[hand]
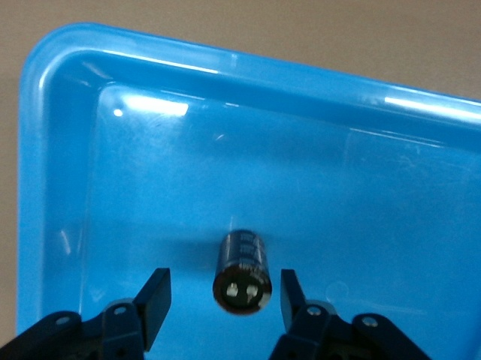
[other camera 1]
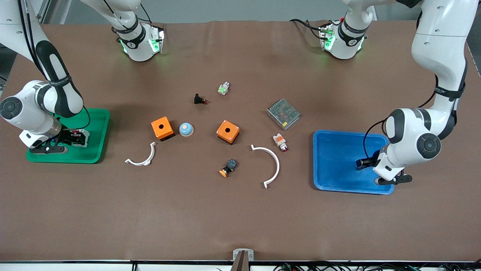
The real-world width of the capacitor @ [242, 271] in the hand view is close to 2.7 centimeters.
